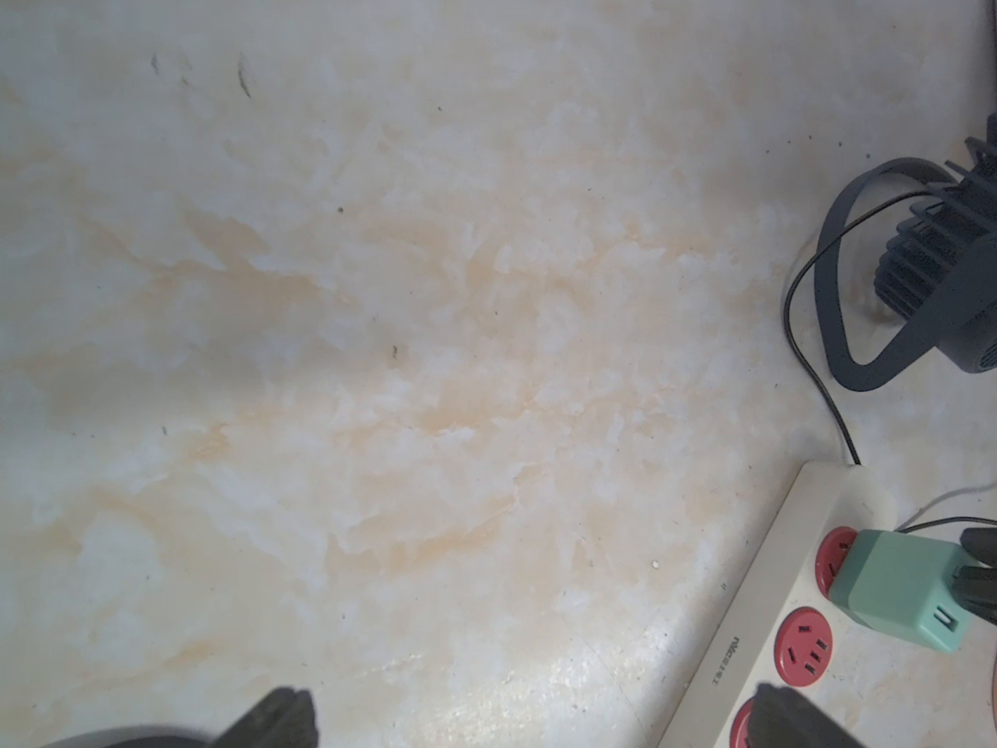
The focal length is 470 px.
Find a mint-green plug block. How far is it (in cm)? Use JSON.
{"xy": [893, 579], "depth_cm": 21.4}
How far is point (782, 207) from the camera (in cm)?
25.8
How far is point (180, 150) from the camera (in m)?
0.170
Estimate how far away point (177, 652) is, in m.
0.171
